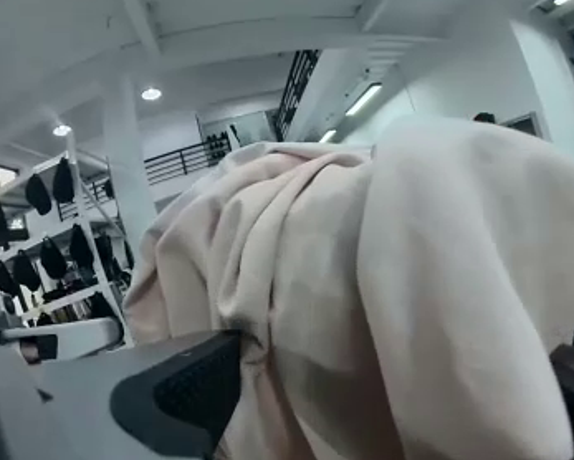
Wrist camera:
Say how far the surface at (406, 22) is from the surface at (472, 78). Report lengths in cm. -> 106.2
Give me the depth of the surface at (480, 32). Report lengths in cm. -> 174.6
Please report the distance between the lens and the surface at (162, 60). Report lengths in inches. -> 77.4
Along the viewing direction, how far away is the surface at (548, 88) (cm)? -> 148.1
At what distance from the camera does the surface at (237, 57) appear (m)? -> 2.160
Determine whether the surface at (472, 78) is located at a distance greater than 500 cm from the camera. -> No
